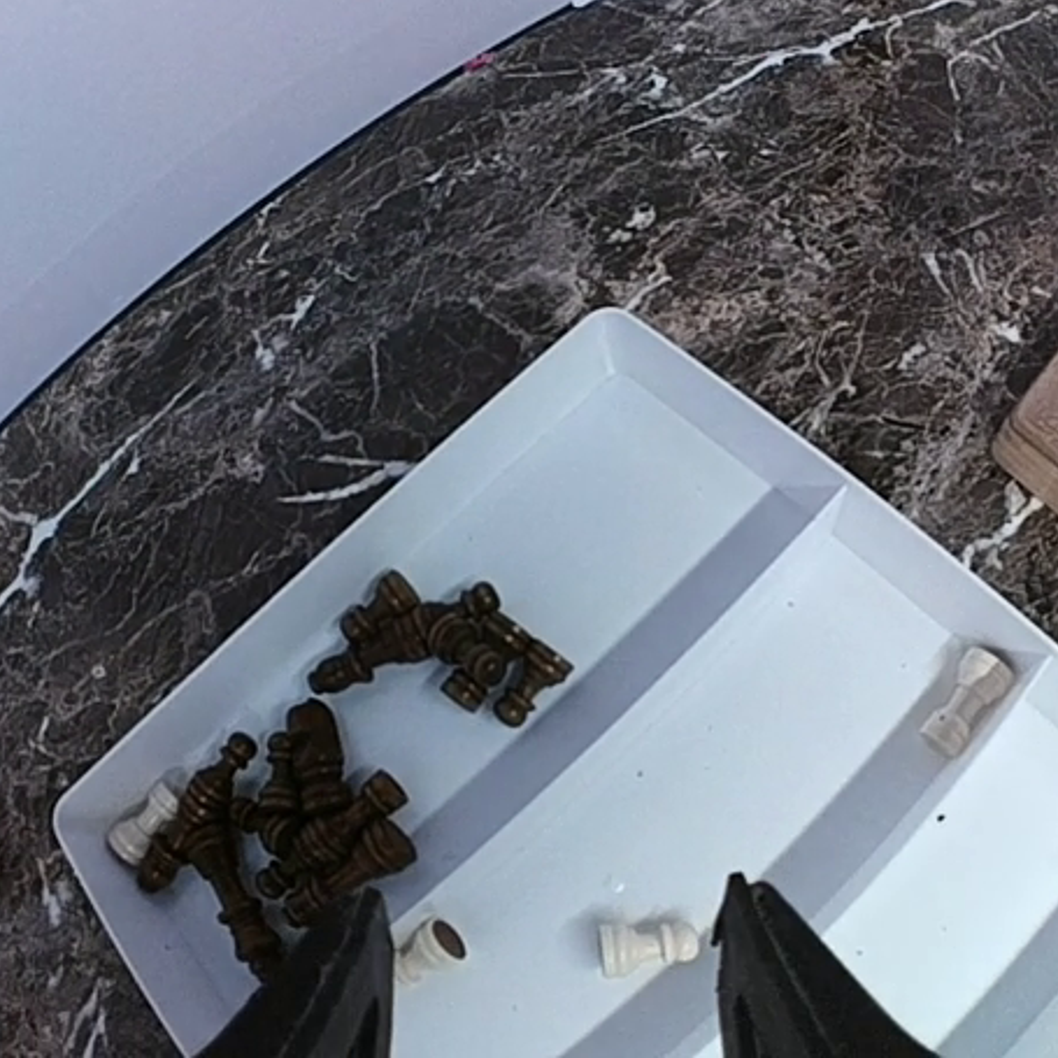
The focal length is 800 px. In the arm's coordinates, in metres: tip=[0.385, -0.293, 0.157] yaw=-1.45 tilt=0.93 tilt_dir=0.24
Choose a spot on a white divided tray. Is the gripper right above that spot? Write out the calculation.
White divided tray: at (766, 633)
Spot straight below the gripper: (631, 910)
Error right in the image ≈ 0.047 m
Error up in the image ≈ 0.082 m
Image right, in the arm's axes = (cos(yaw), sin(yaw)) = (cos(-1.45), sin(-1.45)) = (0.121, -0.993)
Image up, in the arm's axes = (-sin(yaw), cos(yaw)) = (0.993, 0.121)
Move = error right × image right + error up × image up = 0.047 × (0.121, -0.993) + 0.082 × (0.993, 0.121) = (0.087, -0.037) m
Target = tip + move = (0.385, -0.293) + (0.087, -0.037) = (0.472, -0.330) m
Distance to move = √(0.087² + (-0.037)²) = 0.095 m
Lined up (within 0.02 m)? 0.095 ≥ 0.02, so no
